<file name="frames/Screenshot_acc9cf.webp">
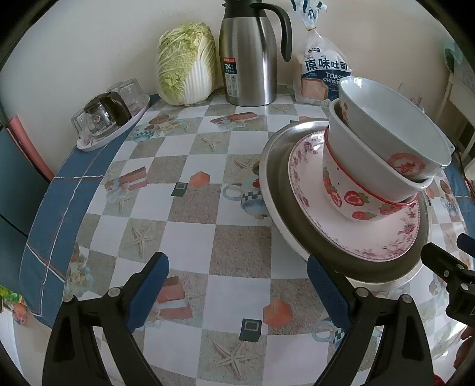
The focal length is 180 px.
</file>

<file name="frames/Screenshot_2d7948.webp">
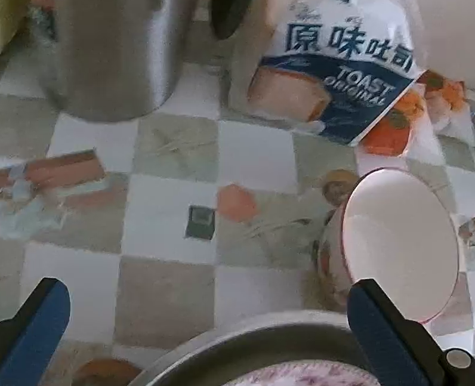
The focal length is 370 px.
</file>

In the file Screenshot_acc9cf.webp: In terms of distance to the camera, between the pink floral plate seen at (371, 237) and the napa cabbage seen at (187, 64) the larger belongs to the napa cabbage.
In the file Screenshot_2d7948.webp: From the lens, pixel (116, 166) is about 26 centimeters away.
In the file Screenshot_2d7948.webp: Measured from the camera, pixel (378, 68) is 24 centimeters away.
